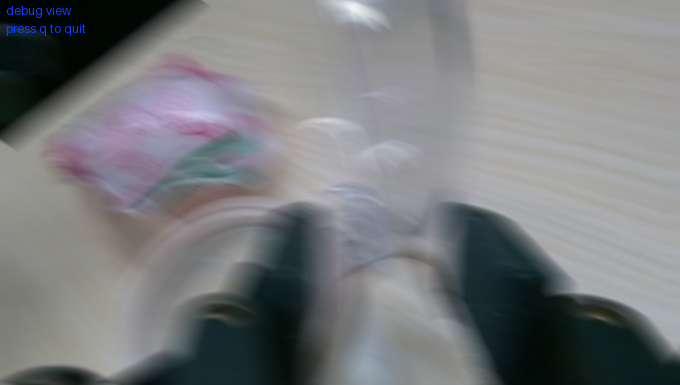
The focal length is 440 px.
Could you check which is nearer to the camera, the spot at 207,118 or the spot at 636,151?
The spot at 636,151 is closer.
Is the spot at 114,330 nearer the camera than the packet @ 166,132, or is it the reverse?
The spot at 114,330 is closest.
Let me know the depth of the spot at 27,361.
Estimated at 267 mm.
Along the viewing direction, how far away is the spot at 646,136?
Somewhere near 246 mm.
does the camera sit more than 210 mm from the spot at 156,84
Yes
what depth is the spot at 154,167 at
Estimated at 288 mm.
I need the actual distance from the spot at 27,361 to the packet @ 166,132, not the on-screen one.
It comes to 168 mm.
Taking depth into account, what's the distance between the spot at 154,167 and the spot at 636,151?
Best guess: 289 mm.
